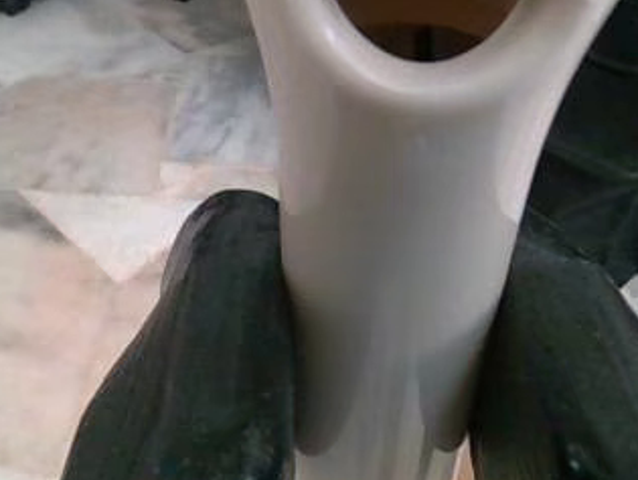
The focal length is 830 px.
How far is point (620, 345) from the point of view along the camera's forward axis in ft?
0.232

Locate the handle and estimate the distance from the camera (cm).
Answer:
[438,104], 5.8 cm

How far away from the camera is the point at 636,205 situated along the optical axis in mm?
999

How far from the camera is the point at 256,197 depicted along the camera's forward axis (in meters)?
0.090

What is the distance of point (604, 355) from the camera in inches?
2.74

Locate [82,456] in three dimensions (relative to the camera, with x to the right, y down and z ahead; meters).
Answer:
(-0.019, 0.017, 0.066)

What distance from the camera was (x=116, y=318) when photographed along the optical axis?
3.378 ft

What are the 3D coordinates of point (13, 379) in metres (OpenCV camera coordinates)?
(-0.353, 0.161, 0.959)

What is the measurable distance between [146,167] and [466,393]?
119.6cm

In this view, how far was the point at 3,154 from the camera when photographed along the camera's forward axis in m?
1.238

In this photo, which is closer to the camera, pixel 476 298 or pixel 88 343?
pixel 476 298

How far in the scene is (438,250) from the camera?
0.067 m

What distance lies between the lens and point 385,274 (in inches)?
2.70

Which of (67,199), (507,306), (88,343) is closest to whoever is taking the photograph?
(507,306)

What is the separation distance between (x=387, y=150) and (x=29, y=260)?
1.102m

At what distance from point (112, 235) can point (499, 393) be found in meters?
1.096

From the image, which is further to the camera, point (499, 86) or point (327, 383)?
point (327, 383)
